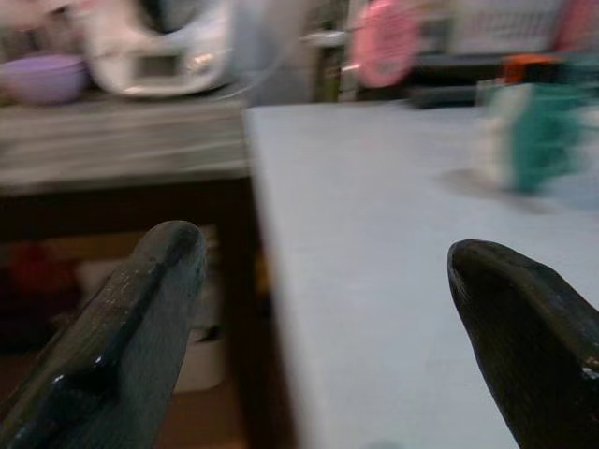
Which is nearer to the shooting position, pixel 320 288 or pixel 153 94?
pixel 320 288

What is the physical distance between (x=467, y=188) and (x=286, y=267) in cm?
22.1

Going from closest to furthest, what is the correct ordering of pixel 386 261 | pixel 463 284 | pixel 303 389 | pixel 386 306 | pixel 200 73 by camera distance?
pixel 463 284 < pixel 303 389 < pixel 386 306 < pixel 386 261 < pixel 200 73

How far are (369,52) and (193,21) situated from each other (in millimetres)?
394

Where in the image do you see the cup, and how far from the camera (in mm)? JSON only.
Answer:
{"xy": [533, 136], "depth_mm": 333}

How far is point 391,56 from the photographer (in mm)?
708

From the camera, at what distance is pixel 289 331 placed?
0.221 metres

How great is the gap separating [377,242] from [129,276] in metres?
0.245

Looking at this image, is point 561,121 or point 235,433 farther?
point 235,433

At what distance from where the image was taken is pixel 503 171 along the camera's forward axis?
0.363m

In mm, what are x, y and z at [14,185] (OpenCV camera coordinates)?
(-328, -42, 436)

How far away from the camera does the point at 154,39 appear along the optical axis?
0.804 metres

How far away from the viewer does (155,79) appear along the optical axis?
0.789m

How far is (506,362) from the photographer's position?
0.075 metres

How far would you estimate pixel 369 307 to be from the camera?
23.2 centimetres

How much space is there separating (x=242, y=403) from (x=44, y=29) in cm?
91.4

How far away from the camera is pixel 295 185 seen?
0.405 metres

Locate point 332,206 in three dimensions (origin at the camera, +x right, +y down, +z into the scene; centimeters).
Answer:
(2.8, -1.5, 35.8)
